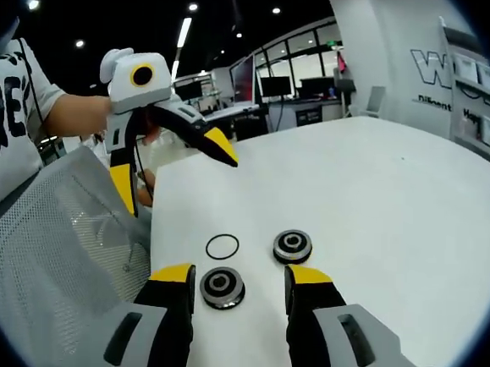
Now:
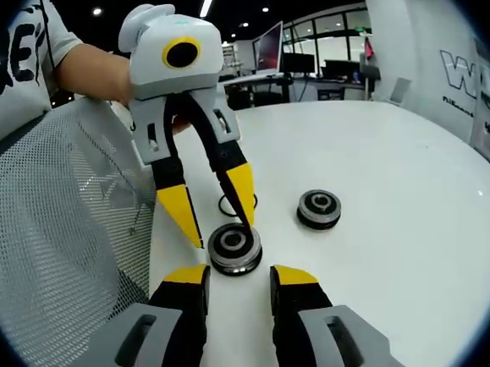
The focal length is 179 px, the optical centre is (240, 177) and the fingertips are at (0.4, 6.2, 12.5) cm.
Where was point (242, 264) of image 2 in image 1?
[229, 300]
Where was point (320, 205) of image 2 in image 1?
[292, 244]
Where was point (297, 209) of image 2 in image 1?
[273, 249]
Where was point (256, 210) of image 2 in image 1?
[238, 253]
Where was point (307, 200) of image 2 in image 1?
[280, 242]
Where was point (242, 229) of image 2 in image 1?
[226, 272]
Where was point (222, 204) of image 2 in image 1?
[209, 248]
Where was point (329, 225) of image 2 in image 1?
[303, 259]
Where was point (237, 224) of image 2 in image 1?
[222, 268]
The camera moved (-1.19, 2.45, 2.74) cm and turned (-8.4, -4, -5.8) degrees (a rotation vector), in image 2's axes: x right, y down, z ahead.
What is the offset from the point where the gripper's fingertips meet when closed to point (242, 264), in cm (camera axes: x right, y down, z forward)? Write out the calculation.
Same point in image 1: (229, 300)
Lens distortion: too large to triangulate
Depth ≈ 11.9 cm
Right of the camera ≈ 0.2 cm
Down from the camera ≈ 6.3 cm
Offset = (right, down, depth) - fingertips = (0.2, 6.3, 11.9) - (0.4, 6.2, 12.5) = (-0.2, 0.1, -0.6) cm
Would closing now pinch that exact spot? yes
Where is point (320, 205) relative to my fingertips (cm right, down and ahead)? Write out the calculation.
Same point in image 1: (292, 244)
Lens distortion: too large to triangulate
Depth ≈ 15.1 cm
Right of the camera ≈ 7.3 cm
Down from the camera ≈ 2.5 cm
Offset = (right, down, depth) - fingertips = (7.3, 2.5, 15.1) - (0.4, 6.2, 12.5) = (6.9, -3.7, 2.6) cm
Would closing now pinch that exact spot? no
